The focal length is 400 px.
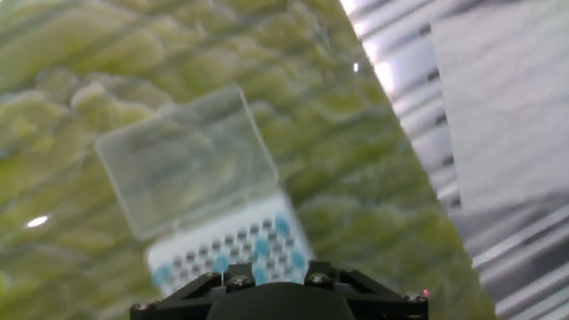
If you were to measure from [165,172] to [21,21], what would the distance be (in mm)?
165

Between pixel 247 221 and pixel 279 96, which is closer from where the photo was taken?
pixel 247 221

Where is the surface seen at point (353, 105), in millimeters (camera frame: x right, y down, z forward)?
(60, -48, 356)

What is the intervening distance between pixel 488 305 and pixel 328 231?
0.175 m

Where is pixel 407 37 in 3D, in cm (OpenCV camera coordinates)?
(10.6, -10.7, 35.2)

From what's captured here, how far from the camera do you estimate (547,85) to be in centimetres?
36.8

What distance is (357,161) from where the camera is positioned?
363 millimetres

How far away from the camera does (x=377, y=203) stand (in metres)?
0.370

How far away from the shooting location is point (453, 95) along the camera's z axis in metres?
0.362

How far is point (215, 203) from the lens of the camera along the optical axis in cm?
35.8

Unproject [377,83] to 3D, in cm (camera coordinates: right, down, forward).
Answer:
(8.2, -6.7, 35.5)

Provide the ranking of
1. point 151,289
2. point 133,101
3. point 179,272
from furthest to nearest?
point 151,289 → point 133,101 → point 179,272

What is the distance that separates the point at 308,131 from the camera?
356mm

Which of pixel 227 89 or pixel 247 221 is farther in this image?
pixel 227 89

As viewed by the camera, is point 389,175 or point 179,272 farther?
point 389,175

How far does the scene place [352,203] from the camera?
36.8 centimetres

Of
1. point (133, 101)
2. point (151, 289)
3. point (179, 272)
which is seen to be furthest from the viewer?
point (151, 289)

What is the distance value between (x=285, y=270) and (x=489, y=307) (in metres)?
0.220

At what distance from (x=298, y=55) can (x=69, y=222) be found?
0.798ft

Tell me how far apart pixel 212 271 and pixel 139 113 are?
0.475 ft

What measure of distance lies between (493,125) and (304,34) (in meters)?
0.190

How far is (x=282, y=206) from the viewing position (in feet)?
1.016

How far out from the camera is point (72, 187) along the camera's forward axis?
348 mm
